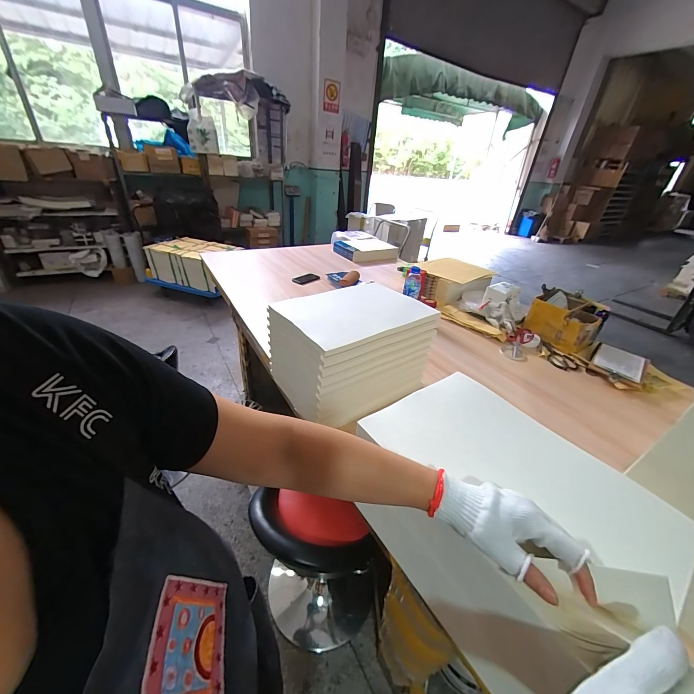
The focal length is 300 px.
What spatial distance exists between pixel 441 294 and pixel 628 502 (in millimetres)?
1109

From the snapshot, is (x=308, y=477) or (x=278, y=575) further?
(x=278, y=575)

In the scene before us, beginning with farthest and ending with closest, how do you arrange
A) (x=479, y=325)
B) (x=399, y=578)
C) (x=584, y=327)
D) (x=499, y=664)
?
(x=479, y=325)
(x=584, y=327)
(x=399, y=578)
(x=499, y=664)

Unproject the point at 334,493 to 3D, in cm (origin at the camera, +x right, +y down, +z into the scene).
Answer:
(-1.5, 17.3, 35.8)

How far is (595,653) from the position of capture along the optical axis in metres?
0.261

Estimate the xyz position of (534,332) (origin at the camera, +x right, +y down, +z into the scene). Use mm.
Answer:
(739, -58, 1196)

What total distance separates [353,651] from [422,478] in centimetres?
106.9

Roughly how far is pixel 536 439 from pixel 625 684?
293 mm

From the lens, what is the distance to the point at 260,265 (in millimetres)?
1689

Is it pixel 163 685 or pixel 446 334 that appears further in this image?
pixel 446 334

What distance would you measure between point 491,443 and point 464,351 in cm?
67.4

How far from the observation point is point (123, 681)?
183mm

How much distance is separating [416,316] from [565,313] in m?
0.702

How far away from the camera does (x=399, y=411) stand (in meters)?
0.522

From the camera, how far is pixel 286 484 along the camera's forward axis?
35.2 cm

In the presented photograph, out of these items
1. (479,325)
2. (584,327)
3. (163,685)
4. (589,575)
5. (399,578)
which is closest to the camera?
(163,685)

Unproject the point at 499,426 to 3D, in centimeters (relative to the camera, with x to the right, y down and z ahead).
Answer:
(25.4, 13.3, 50.6)

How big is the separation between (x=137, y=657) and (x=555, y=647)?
35.1 cm

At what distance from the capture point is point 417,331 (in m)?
0.782

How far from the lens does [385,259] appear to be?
1998 millimetres

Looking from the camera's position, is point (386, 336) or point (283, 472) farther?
point (386, 336)

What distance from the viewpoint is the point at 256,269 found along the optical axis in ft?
5.357

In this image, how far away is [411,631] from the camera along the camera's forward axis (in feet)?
2.115
